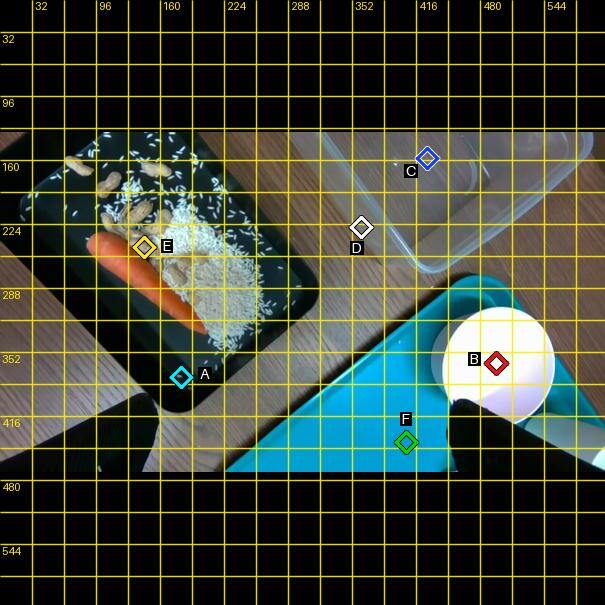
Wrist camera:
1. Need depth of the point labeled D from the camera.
Around 31.7 cm.
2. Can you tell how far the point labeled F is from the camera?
34.2 cm from the camera.
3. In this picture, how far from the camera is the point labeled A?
Close to 31.5 cm.
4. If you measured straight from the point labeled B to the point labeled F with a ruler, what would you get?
Close to 13.2 cm.
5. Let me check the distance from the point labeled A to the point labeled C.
Roughly 34.9 cm in a straight line.
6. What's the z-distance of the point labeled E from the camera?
Depth: 29.1 cm.
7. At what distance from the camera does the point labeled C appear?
Looks like 33.1 cm.
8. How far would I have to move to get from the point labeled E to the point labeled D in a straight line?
Looks like 21.5 cm.
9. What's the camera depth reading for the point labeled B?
Roughly 33.3 cm from the viewpoint.
